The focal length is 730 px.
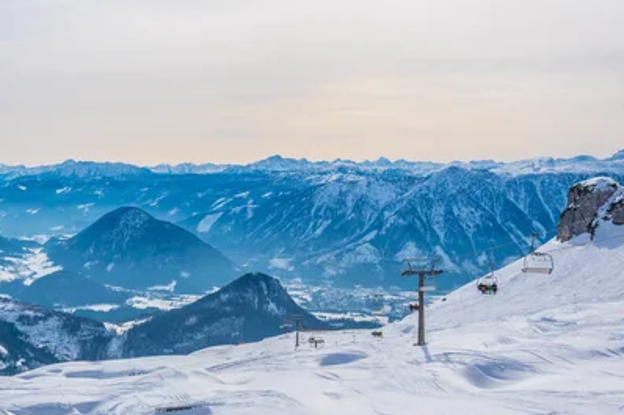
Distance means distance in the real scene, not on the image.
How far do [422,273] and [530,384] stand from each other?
15749mm

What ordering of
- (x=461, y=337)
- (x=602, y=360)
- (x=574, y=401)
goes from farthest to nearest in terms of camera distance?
(x=461, y=337)
(x=602, y=360)
(x=574, y=401)

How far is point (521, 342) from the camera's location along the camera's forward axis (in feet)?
207

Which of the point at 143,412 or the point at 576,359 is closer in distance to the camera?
the point at 143,412

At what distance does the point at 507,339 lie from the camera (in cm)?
6518

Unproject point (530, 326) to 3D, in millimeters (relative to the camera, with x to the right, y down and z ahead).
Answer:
(21637, 11854, 73578)

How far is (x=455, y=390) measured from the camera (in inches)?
1907

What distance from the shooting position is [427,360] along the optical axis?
57.5 meters

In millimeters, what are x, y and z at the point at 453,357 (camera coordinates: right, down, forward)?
(10845, 11577, 56594)

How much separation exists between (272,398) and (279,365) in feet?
69.6

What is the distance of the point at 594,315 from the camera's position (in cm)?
7457

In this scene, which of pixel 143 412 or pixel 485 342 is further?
pixel 485 342

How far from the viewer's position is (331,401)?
4648 cm

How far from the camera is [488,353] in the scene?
57.3 metres

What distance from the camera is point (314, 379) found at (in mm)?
53055

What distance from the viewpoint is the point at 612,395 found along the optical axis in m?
42.4

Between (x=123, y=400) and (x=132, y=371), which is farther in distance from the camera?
(x=132, y=371)

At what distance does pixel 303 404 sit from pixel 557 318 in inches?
1618

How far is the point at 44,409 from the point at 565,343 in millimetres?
39881

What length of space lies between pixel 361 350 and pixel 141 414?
29428 mm

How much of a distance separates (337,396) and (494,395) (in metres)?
9.82

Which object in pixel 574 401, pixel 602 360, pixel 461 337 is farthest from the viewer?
pixel 461 337

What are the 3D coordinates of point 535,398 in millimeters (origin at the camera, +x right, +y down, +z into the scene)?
(12870, 11072, 42900)
